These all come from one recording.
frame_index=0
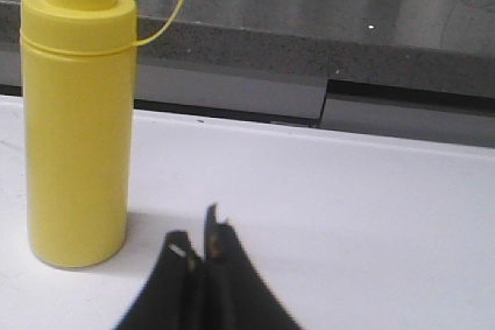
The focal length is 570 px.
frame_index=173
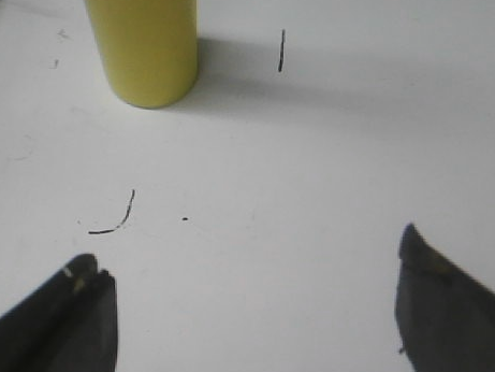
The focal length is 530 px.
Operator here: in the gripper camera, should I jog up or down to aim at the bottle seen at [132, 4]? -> up
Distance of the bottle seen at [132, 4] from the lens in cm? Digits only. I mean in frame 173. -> 26.6
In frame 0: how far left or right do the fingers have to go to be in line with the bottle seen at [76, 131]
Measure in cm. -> 6.7 to the left
